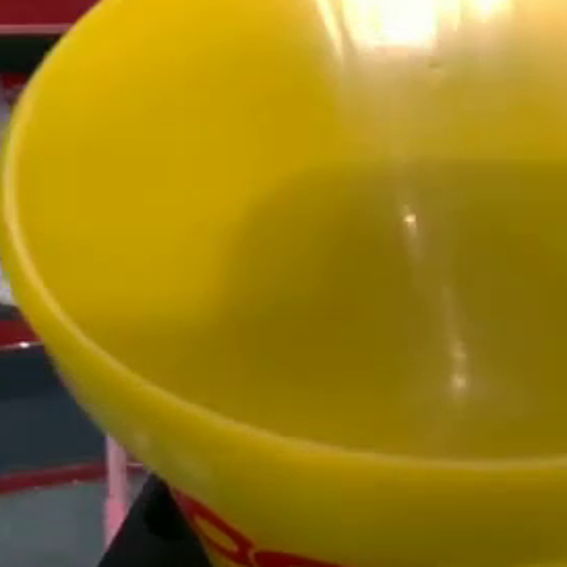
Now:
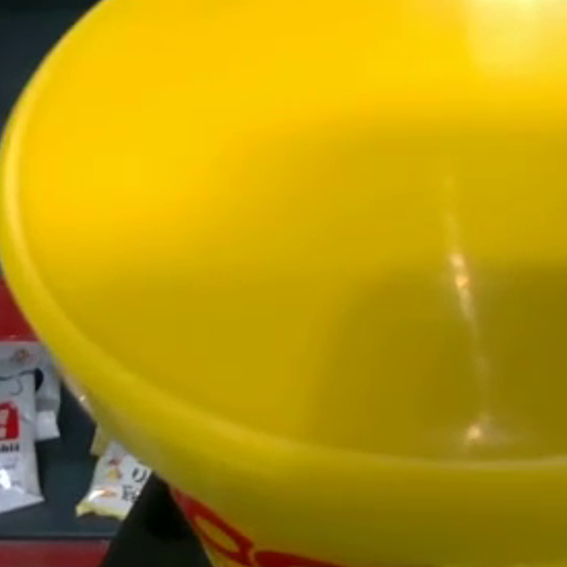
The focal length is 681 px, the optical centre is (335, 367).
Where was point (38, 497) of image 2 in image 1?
out of view
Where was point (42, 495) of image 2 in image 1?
out of view
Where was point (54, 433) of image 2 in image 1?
out of view
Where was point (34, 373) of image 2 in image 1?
out of view
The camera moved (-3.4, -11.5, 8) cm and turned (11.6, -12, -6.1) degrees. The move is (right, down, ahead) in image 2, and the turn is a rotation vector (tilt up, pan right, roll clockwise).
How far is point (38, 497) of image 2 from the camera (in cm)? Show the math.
In image 1: out of view, so can't triangulate
Depth by eye ≈ 72.3 cm
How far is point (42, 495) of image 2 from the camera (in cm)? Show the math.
In image 1: out of view, so can't triangulate
Depth by eye ≈ 72.9 cm
